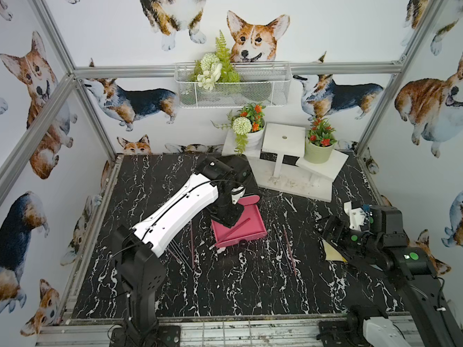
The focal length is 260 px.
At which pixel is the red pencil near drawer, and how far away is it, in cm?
(191, 233), 97.5 cm
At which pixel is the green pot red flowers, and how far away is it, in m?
(320, 139), 0.906 m
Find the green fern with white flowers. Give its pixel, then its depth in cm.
(213, 68), 80.1 cm
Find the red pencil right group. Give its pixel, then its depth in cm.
(290, 254), 91.7 cm
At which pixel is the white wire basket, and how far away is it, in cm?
(264, 80), 95.5 cm
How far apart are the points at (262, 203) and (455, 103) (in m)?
0.687
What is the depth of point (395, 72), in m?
0.964
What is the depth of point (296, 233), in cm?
97.2
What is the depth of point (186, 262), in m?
0.900
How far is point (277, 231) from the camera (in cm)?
98.0
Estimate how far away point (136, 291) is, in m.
0.499
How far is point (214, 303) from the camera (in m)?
0.821
